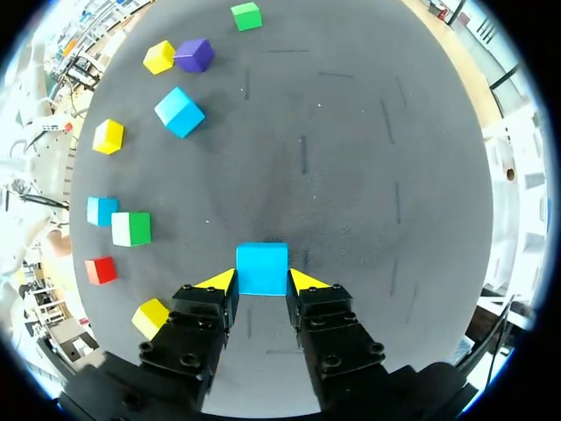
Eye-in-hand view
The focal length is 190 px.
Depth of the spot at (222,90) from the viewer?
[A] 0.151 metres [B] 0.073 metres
A
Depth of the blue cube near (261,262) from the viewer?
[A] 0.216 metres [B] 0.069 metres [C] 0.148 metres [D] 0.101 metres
D
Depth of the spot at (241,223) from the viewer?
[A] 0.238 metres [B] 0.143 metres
B
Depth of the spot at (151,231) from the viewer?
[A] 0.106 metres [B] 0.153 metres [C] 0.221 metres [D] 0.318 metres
B
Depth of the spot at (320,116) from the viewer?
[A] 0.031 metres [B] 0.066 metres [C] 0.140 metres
C
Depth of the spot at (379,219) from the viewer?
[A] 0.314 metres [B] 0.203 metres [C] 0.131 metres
C
